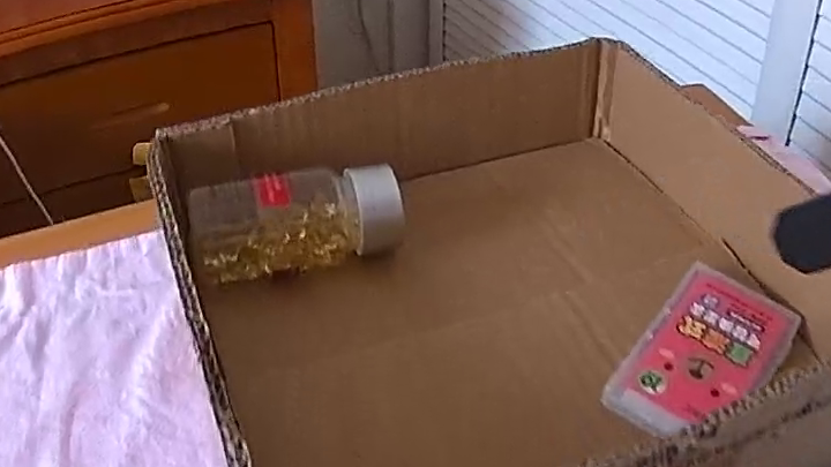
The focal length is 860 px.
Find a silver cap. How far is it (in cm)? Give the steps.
Position in the image: (379, 210)
Edge pixels: (367, 166), (385, 250)
Apparent size = √((385 − 367)² + (250 − 166)²) = 86 px
True size ≈ 3.9 cm
Distance = focal length × true size / apparent size = 860 × 3.9 / 86 = 39.0 cm
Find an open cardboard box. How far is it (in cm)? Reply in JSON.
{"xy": [725, 457], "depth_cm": 24.7}
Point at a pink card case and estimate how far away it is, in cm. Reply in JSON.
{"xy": [702, 349], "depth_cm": 32.1}
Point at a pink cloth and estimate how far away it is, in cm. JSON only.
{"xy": [44, 411], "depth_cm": 36.3}
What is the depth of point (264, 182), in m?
0.376
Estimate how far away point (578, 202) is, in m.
0.424
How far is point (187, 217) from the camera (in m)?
0.374
